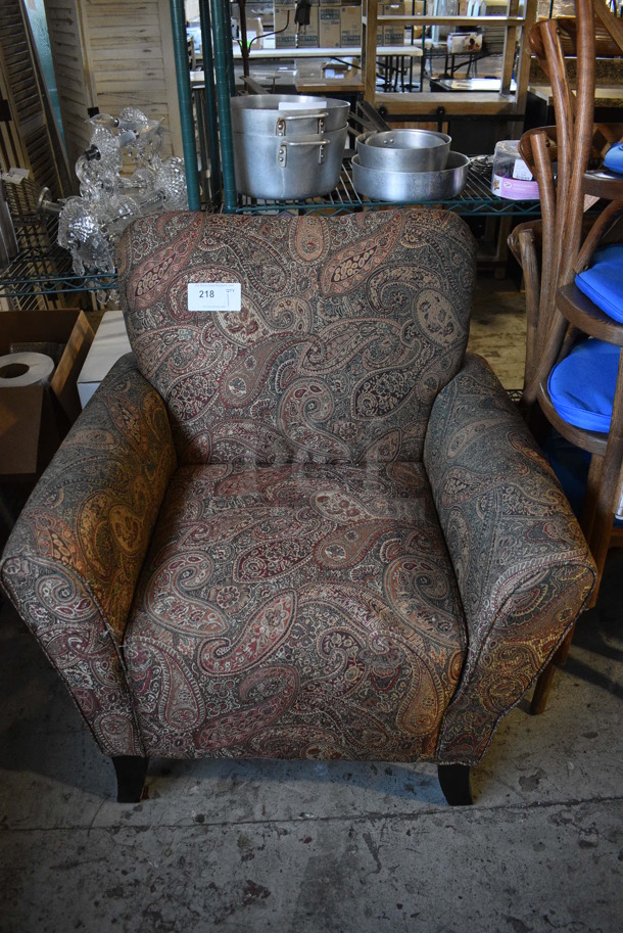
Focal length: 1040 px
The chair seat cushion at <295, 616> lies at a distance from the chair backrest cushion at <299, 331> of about 2 feet.
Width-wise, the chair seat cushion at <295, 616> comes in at 2 feet.
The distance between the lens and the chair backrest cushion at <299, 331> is 6 feet.
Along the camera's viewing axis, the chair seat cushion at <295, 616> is 5 feet out.
